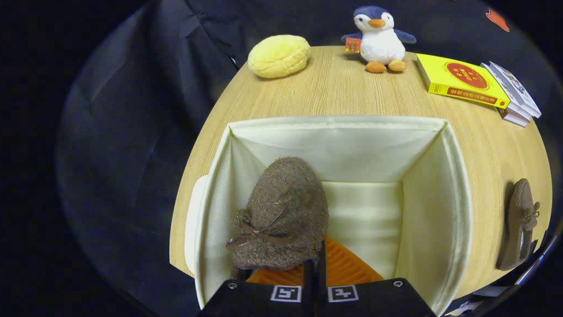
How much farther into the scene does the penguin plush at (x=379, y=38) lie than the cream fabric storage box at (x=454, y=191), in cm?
Approximately 20.6 cm
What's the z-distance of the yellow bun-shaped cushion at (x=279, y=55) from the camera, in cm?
Approximately 36.2 cm
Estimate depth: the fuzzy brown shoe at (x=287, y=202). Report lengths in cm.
Approximately 12.3 cm
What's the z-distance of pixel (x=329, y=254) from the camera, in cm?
Approximately 10.0 cm
